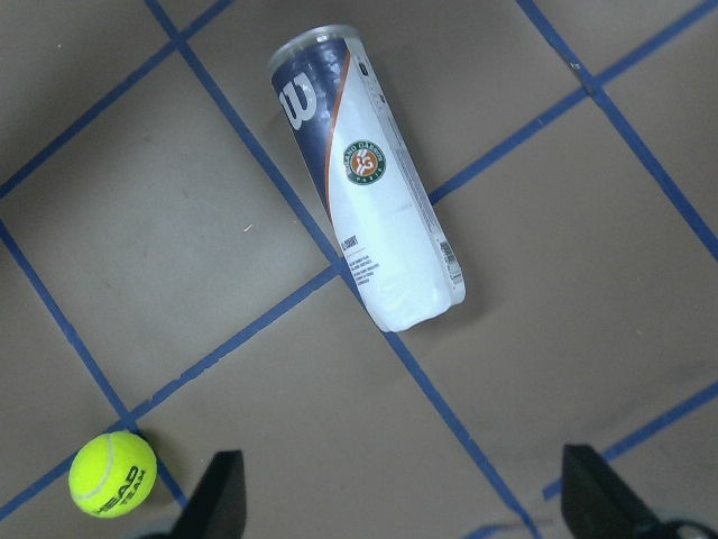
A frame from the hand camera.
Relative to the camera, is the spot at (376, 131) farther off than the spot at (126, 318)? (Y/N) N
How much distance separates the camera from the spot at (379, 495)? 42.8 centimeters
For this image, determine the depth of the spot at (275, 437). 43.9 centimeters
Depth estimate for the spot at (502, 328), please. 41.0 centimeters
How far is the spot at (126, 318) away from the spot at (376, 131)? 27.6 centimeters
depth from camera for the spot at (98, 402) 46.3 centimeters
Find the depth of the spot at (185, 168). 44.4 centimeters
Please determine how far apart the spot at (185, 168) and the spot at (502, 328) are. 29.4 centimeters
